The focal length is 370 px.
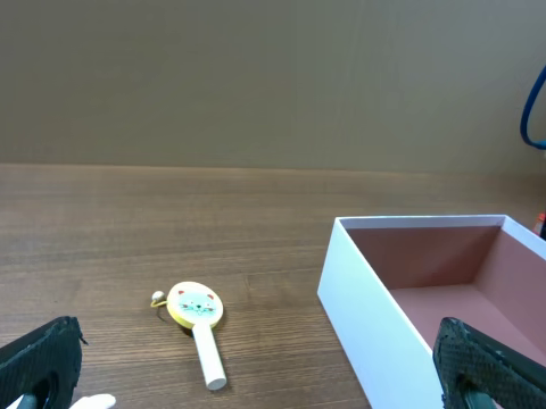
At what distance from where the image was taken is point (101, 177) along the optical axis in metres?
0.532

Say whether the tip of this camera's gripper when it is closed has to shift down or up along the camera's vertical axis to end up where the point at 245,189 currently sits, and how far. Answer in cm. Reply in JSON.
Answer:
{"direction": "up", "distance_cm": 5.7}

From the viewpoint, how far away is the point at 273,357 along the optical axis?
0.978 ft

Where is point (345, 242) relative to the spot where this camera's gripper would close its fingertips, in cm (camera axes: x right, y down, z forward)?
(6.4, -0.2, 21.5)

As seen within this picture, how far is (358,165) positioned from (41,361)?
25.16 inches

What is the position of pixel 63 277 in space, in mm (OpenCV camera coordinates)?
(-200, 70, 343)

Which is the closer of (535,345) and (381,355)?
(381,355)

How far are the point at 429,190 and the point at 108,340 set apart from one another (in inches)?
21.66

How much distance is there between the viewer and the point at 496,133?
70.4 cm

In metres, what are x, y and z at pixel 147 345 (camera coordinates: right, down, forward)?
(-0.100, 0.113, 0.290)

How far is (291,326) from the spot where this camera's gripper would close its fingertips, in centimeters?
24.6

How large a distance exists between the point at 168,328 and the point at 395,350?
0.180m

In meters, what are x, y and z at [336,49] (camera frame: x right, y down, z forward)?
(0.095, -0.235, 0.560)

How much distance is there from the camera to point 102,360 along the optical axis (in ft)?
0.897

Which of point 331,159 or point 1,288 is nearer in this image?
point 1,288

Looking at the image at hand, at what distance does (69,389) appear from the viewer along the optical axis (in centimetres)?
8.9

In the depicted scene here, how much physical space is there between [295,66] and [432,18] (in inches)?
8.82

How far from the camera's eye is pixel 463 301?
1.280 ft

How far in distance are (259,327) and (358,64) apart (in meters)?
0.441

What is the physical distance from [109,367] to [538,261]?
0.380 m

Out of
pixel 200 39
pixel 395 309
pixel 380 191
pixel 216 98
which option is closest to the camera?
pixel 395 309

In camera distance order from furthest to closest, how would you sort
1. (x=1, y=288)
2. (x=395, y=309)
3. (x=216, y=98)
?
(x=216, y=98) → (x=1, y=288) → (x=395, y=309)

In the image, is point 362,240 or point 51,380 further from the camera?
point 362,240

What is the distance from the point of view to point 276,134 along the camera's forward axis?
60.9 cm

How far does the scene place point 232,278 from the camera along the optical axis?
0.376 meters

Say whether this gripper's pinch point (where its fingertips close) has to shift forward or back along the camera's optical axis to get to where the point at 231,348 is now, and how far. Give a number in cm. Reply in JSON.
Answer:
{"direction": "forward", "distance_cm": 20.5}

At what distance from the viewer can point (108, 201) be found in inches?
18.66
